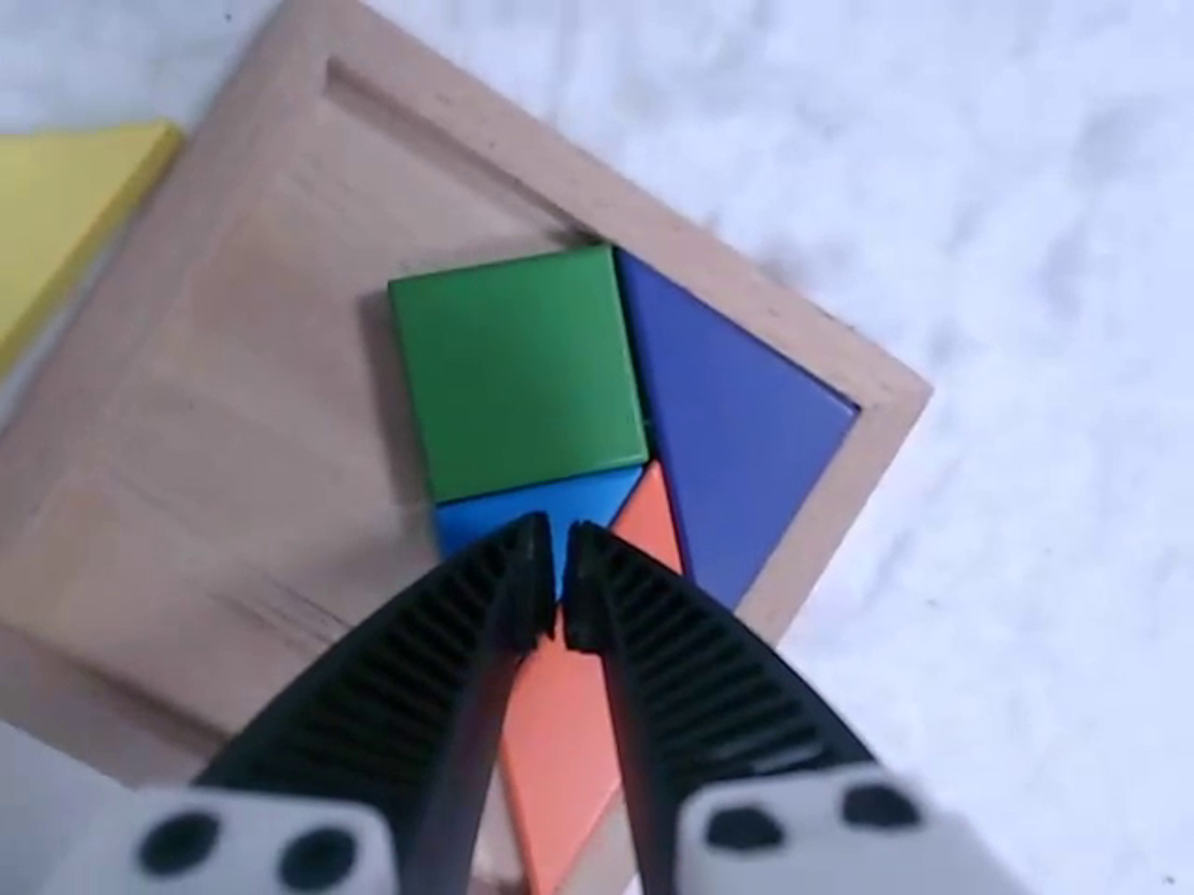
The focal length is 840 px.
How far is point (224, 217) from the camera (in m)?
0.133
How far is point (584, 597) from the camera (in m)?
0.118
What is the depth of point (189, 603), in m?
0.136
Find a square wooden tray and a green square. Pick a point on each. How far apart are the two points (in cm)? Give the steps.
Square wooden tray: pixel (469, 131), depth: about 13.4 cm
Green square: pixel (519, 373), depth: about 13.2 cm
Offset in the image plane: about 3.9 cm
Depth offset = 13.4 - 13.2 = 0.2 cm
Straight-line distance = sqrt(offset in the image plane^2 + depth offset^2) = sqrt(3.9^2 + 0.2^2) = 3.9 cm
